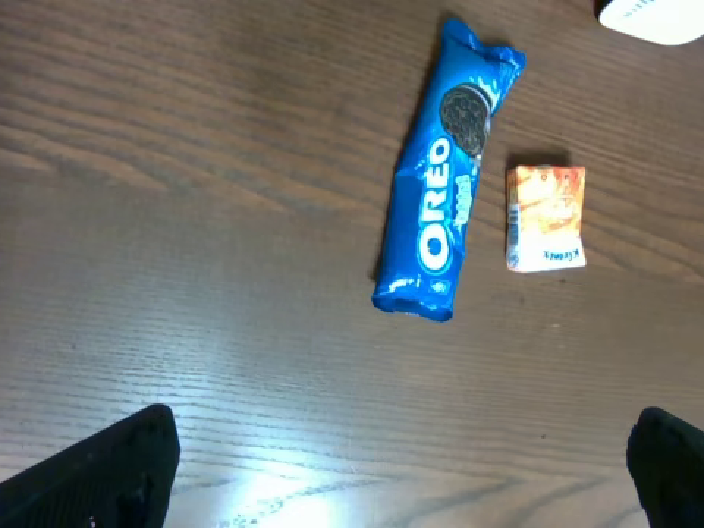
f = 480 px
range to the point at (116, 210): 300 mm.
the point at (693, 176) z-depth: 374 mm.
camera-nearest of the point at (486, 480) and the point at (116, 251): The point at (116, 251).
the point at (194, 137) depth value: 304 mm.
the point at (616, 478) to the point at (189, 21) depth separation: 87 mm.
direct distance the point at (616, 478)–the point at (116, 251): 424 mm.
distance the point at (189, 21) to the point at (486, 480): 381 mm.
